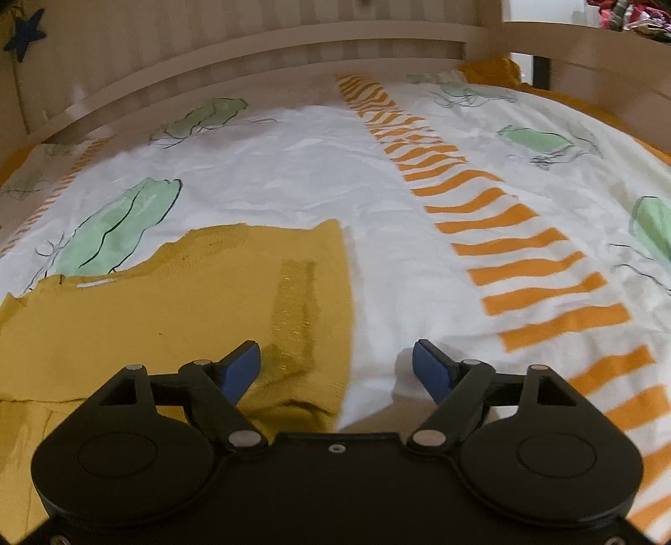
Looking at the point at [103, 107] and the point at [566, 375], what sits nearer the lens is the point at [566, 375].
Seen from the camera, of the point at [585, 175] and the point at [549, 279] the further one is the point at [585, 175].
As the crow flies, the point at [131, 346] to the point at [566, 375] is 0.25 m.
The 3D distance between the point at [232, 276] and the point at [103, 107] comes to 1.17 m.
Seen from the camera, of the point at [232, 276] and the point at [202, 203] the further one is the point at [202, 203].
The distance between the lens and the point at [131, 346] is 0.16 m.
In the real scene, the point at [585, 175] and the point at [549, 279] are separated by 0.23 m, point to point.
